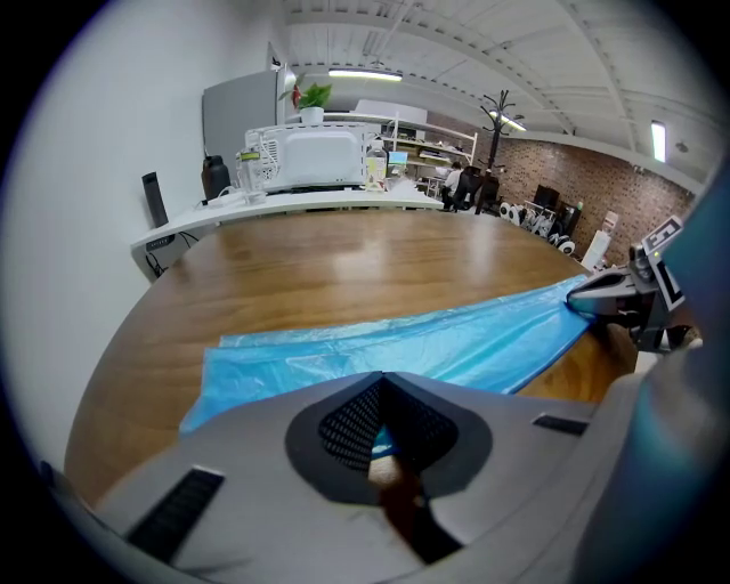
Question: From this vantage point, how far off is the surface at 330,357? Use centimeters.
Answer: 12.3

Question: From this vantage point, how far off is the blue bag at pixel 434,343? Use centimeters.
Answer: 14.0

Question: From this vantage point, how far off is the surface at 489,297? Use centimeters.
Answer: 18.9

Question: From this vantage point, how far off is the surface at 470,172? Use centimeters.
Answer: 238.6

